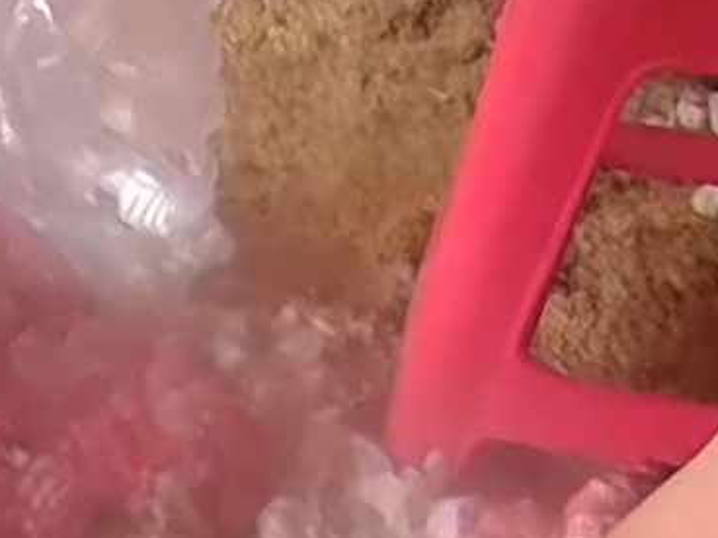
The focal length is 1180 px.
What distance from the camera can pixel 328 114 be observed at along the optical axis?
140.9 cm

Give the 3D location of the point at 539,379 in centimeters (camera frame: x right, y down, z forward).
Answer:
(12.4, 7.5, 81.8)

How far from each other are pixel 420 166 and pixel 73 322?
564mm

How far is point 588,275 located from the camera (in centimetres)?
119.3

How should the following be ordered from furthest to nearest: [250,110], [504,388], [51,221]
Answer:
1. [250,110]
2. [51,221]
3. [504,388]

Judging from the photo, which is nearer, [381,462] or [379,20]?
[381,462]

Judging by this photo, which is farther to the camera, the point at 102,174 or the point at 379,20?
the point at 379,20

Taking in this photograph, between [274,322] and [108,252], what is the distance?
0.168m

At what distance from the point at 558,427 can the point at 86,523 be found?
330mm

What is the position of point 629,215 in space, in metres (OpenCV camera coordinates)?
(0.292, -0.058, 1.285)

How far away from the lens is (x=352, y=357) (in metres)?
0.976

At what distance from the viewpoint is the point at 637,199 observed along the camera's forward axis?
129.9 cm

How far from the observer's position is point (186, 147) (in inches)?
40.92

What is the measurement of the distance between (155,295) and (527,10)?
0.396 metres

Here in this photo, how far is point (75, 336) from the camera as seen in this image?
889 mm

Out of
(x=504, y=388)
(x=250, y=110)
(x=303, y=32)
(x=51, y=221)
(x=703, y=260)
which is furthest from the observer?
(x=303, y=32)

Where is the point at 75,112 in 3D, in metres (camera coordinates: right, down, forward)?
(-0.249, -0.138, 1.029)

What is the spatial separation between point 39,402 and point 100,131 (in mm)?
292

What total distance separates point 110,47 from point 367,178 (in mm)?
383

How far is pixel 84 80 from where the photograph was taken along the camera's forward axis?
3.366 ft

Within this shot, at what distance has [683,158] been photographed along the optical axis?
1.127 metres

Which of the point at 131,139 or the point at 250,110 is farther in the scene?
the point at 250,110

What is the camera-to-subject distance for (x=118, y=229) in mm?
1048
